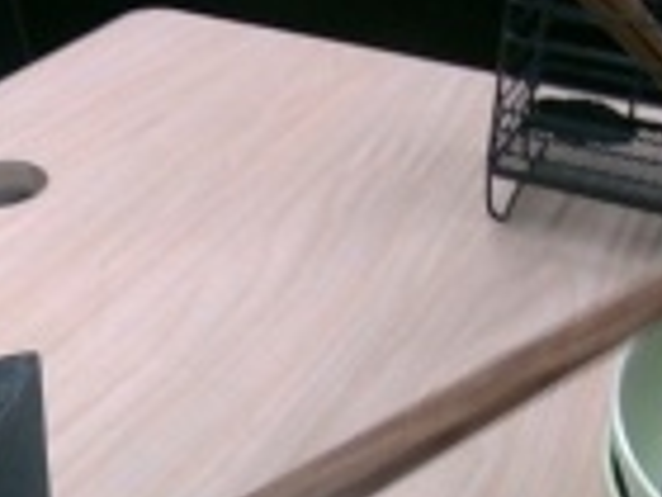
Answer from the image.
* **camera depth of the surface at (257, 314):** 429 millimeters
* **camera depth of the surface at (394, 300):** 442 millimeters
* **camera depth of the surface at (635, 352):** 281 millimeters
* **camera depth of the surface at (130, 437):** 363 millimeters
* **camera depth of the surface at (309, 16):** 1354 millimeters
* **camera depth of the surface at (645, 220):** 504 millimeters
